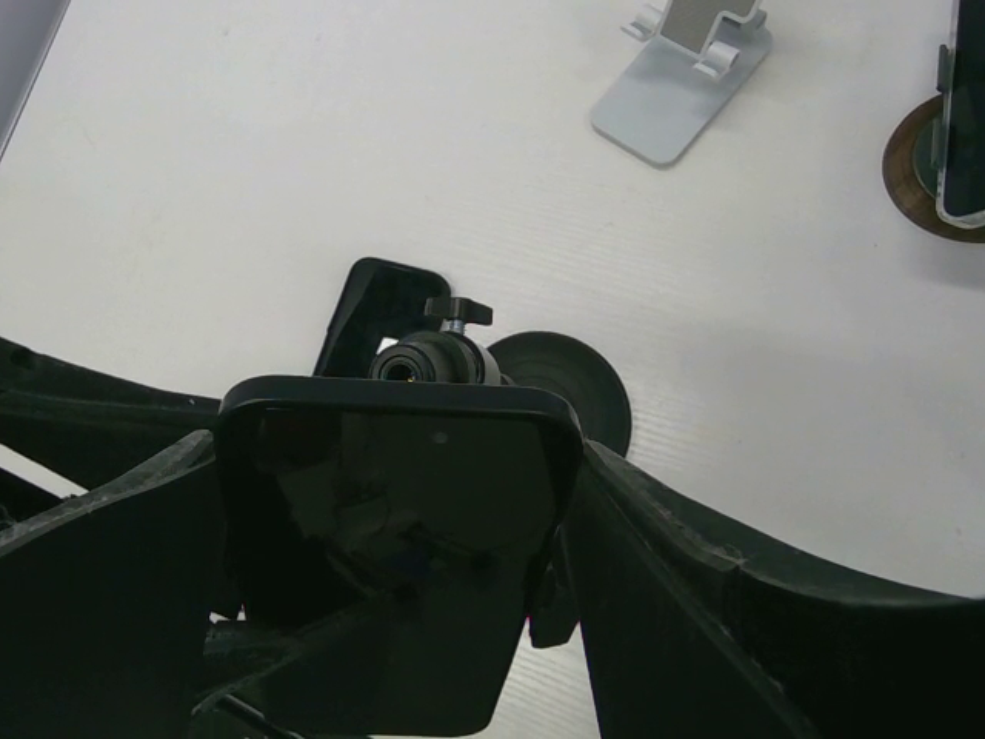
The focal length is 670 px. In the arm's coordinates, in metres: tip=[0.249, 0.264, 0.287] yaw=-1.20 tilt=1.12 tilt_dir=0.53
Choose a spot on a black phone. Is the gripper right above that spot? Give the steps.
Black phone: pixel (400, 481)
Spot straight below the gripper: (396, 447)
Gap right in the image ≈ 0.006 m
Gap up in the image ≈ -0.009 m
Image right, in the arm's axes = (cos(yaw), sin(yaw)) = (cos(-1.20), sin(-1.20)) = (0.362, -0.932)
Image up, in the arm's axes = (-sin(yaw), cos(yaw)) = (0.932, 0.362)
Move = gap right * image right + gap up * image up = 0.006 * (0.362, -0.932) + (-0.009) * (0.932, 0.362) = (-0.006, -0.009) m
Goal = tip + move = (0.249, 0.264) + (-0.006, -0.009) = (0.243, 0.255) m
Length of the move = sqrt((-0.006)^2 + (-0.009)^2) = 0.011 m
Lined up (within 0.02 m)? 0.011 < 0.02, so yes
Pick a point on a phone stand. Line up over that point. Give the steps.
Phone stand: pixel (699, 57)
Spot straight below the gripper: (396, 447)
Gap right in the image ≈ 0.105 m
Gap up in the image ≈ 0.246 m
Image right, in the arm's axes = (cos(yaw), sin(yaw)) = (cos(-1.20), sin(-1.20)) = (0.362, -0.932)
Image up, in the arm's axes = (-sin(yaw), cos(yaw)) = (0.932, 0.362)
Move = gap right * image right + gap up * image up = 0.105 * (0.362, -0.932) + 0.246 * (0.932, 0.362) = (0.267, -0.009) m
Goal = tip + move = (0.249, 0.264) + (0.267, -0.009) = (0.516, 0.255) m
Length of the move = sqrt(0.267^2 + (-0.009)^2) = 0.267 m
Lined up to begin with (within 0.02 m)? 0.267 >= 0.02, so no
